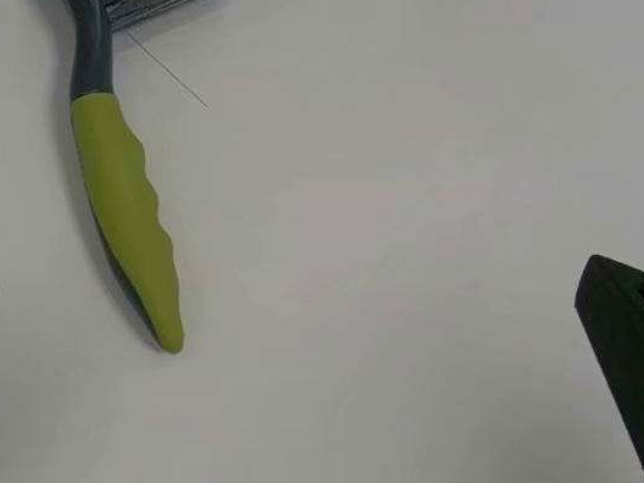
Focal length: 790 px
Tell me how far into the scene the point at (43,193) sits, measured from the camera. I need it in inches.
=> 14.0 inches
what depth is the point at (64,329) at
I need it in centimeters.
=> 34.2 centimeters
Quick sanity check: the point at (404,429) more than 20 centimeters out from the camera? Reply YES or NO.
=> YES
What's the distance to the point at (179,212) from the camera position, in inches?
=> 14.2 inches
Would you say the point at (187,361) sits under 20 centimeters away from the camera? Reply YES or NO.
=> NO
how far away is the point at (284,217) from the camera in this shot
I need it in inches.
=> 14.4 inches
